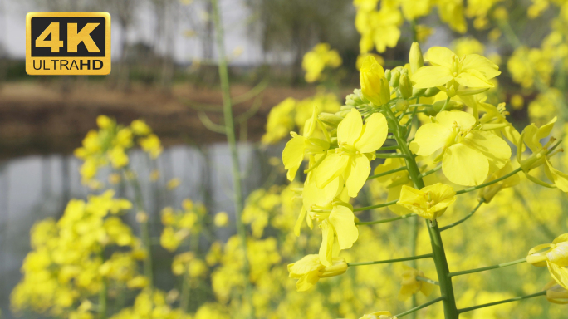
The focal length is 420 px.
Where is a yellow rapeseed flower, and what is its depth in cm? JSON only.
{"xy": [462, 148], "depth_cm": 7.7}
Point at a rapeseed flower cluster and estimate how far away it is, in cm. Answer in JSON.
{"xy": [113, 148], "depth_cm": 29.3}
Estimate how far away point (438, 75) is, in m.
0.082
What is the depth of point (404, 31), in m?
0.173
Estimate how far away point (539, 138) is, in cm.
8.5
